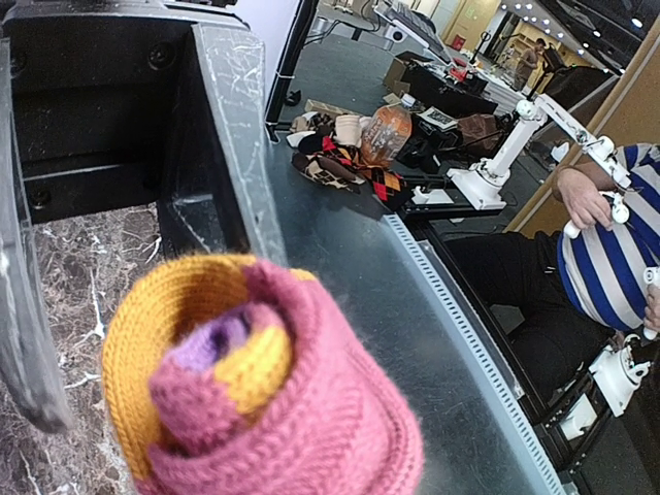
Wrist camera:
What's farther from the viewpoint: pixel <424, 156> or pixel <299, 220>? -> pixel <424, 156>
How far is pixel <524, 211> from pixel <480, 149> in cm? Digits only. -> 125.0
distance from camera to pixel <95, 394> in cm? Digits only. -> 34.4
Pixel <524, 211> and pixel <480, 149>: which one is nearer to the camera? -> pixel <524, 211>
